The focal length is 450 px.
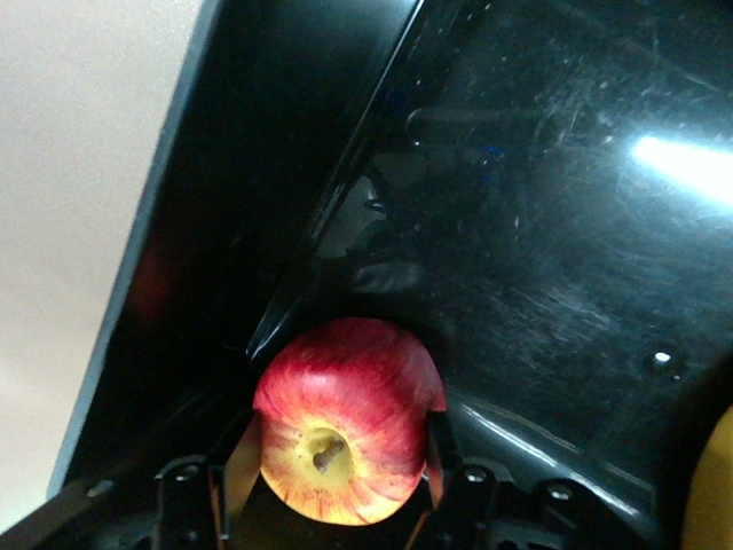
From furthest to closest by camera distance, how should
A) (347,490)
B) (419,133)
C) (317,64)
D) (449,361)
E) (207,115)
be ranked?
1. (449,361)
2. (419,133)
3. (347,490)
4. (317,64)
5. (207,115)

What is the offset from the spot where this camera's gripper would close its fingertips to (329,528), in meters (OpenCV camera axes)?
(-0.006, 0.037, 0.011)

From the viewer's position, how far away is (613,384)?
0.588 feet

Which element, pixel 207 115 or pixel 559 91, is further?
pixel 559 91

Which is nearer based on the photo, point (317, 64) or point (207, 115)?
point (207, 115)

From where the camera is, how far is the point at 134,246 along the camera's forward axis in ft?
0.31

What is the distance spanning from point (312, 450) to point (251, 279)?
6.8 cm

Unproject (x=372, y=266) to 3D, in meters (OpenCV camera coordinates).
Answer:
(0.001, -0.006, 0.190)

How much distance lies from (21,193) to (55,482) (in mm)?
170

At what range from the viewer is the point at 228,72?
88 millimetres

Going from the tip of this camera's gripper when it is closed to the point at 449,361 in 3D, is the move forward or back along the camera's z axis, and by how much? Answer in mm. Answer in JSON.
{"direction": "forward", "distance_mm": 30}

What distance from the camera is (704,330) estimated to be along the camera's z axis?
0.16m

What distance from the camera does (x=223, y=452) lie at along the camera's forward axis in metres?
0.13

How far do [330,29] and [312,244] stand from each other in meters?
0.09

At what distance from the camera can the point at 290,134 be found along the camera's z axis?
0.13m

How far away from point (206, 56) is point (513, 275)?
13.5 centimetres

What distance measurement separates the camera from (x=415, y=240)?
0.596 feet

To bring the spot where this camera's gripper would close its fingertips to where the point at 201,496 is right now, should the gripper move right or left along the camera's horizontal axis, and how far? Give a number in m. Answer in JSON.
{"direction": "left", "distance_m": 0.029}

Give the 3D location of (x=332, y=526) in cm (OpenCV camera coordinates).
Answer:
(-1.5, 9.9, 17.7)

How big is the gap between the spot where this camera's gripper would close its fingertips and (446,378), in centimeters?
5.8

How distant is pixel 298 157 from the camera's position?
14.5 centimetres

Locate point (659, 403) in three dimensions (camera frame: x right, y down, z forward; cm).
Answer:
(11.6, 5.0, 17.7)

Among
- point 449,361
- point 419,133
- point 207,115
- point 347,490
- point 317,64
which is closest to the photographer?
point 207,115

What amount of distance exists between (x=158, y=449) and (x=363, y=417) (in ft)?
0.26

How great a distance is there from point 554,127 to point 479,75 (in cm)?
3.3

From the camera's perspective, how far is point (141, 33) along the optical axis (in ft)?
0.61

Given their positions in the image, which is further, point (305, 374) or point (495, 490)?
point (305, 374)
